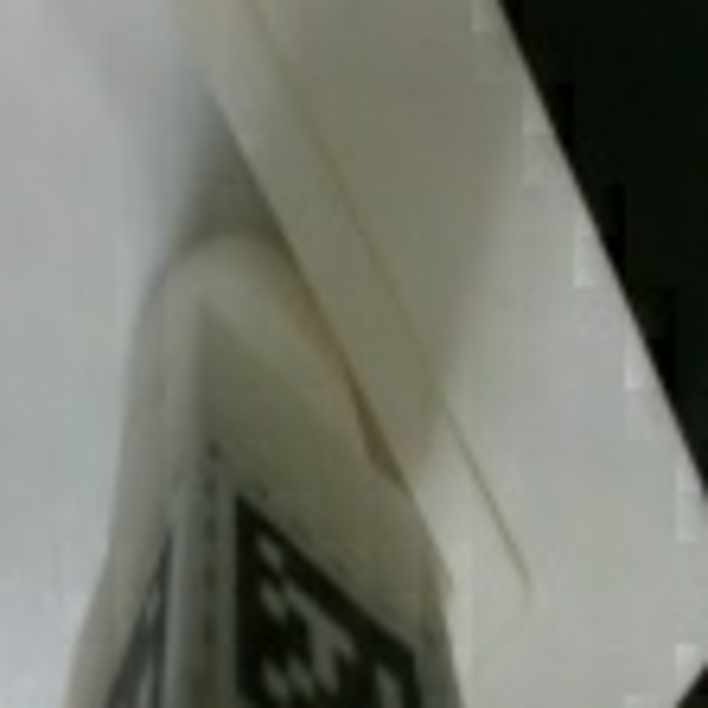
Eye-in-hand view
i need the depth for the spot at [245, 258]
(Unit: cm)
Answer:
13.6 centimeters
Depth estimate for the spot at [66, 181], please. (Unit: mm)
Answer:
137 millimeters
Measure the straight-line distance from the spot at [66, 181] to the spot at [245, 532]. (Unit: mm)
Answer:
60 millimeters
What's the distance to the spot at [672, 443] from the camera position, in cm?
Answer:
12.7 centimeters
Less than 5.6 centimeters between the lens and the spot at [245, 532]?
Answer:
no
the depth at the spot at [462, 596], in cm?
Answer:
12.7 centimeters
